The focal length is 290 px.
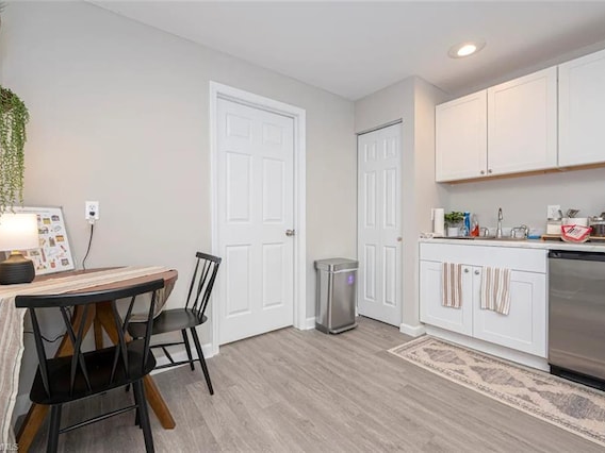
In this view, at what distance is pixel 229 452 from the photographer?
1457 mm

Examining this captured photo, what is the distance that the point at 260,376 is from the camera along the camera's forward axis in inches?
84.6

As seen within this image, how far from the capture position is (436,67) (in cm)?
266

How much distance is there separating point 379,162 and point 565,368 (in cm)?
234

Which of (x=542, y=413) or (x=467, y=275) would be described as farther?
(x=467, y=275)

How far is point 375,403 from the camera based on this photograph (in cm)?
179

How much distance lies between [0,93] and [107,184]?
705 millimetres

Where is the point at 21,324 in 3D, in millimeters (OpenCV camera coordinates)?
(-1201, 422, 1308)

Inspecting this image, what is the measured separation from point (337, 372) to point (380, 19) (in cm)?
258

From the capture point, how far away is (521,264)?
219 centimetres

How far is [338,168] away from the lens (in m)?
3.33

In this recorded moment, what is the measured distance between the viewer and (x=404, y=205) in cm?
293

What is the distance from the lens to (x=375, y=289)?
3.28 metres

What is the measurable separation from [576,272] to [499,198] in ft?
3.66

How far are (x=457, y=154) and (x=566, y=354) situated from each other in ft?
6.03

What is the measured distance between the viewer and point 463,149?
109 inches

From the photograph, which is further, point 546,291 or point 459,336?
point 459,336

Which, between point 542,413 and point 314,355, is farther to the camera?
point 314,355

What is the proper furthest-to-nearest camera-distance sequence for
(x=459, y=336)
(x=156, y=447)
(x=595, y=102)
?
(x=459, y=336)
(x=595, y=102)
(x=156, y=447)

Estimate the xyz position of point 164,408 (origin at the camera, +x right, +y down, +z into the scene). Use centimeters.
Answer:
(-75, 100, 164)

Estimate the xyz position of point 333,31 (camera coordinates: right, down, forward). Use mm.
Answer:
(241, -1474, 2198)

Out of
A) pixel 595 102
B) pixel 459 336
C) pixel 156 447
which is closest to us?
pixel 156 447

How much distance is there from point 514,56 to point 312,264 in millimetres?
2642
